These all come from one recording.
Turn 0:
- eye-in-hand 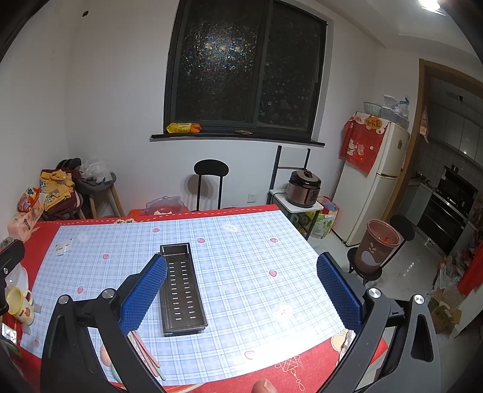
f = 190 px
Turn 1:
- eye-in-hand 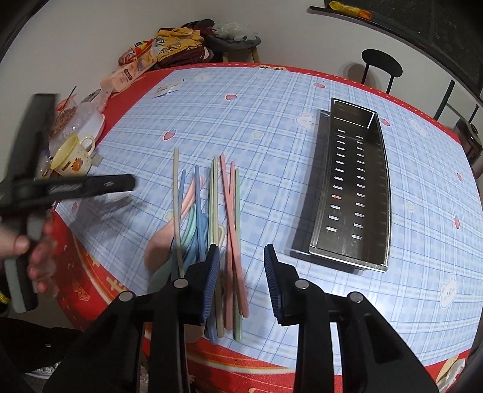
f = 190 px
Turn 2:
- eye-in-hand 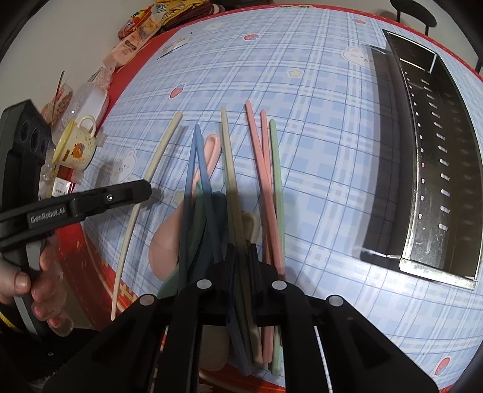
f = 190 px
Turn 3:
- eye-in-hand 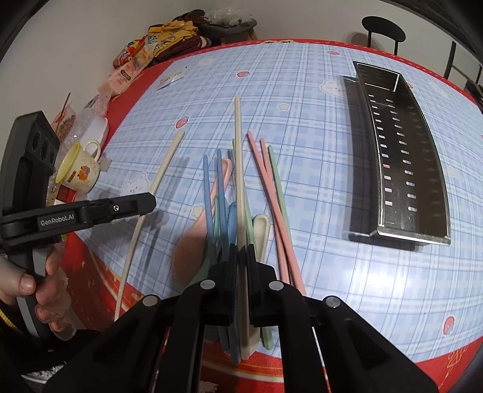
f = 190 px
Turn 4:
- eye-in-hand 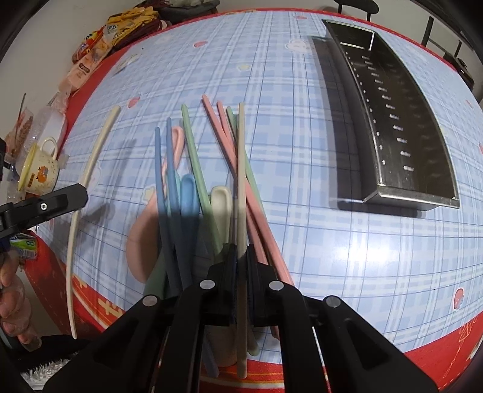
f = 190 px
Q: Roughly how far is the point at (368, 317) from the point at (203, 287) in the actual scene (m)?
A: 0.13
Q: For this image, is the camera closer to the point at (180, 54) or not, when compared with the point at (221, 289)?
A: no
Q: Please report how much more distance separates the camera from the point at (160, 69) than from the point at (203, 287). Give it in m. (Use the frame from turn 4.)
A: 0.16
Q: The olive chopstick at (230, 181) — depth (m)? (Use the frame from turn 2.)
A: 0.16
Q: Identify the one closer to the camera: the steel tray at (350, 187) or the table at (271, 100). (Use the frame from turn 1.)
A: steel tray
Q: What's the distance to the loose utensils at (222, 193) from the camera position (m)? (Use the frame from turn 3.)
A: 0.21
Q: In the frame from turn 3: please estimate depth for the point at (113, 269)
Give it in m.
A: 0.22
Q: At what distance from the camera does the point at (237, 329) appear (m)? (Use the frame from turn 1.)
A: 0.17
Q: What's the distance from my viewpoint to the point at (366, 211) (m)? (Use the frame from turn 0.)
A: 1.51
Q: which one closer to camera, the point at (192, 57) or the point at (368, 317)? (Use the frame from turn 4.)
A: point at (368, 317)
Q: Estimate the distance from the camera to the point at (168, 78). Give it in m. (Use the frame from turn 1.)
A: 0.50
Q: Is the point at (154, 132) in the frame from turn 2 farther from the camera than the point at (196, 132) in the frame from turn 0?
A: no
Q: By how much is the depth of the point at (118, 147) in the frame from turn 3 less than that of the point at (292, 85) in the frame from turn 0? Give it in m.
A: 1.10
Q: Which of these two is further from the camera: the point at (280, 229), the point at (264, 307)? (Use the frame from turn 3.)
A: point at (280, 229)
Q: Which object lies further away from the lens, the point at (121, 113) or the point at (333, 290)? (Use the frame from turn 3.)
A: point at (121, 113)
